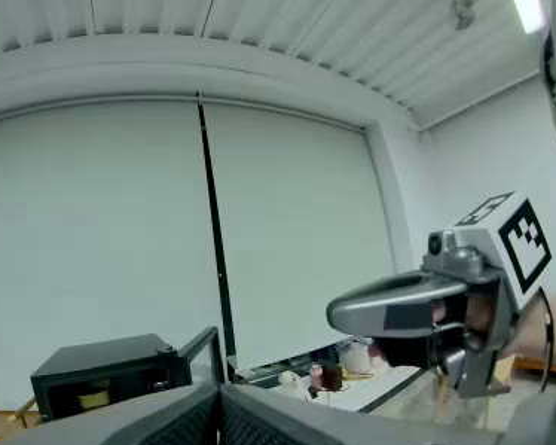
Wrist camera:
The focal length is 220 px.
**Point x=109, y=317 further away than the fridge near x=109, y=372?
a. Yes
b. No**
a.

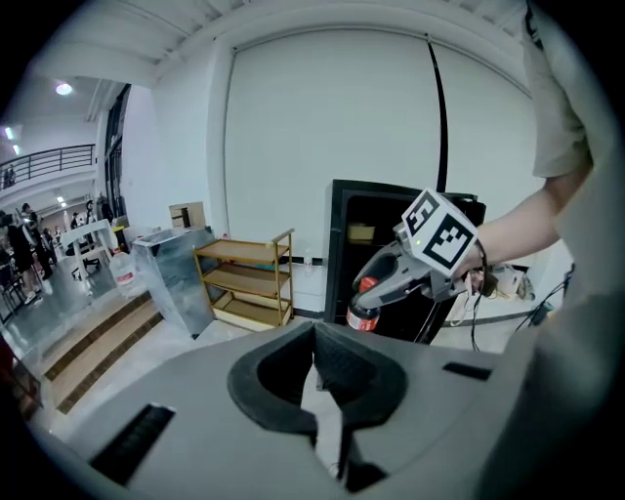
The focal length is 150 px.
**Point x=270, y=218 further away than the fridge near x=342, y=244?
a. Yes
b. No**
a.

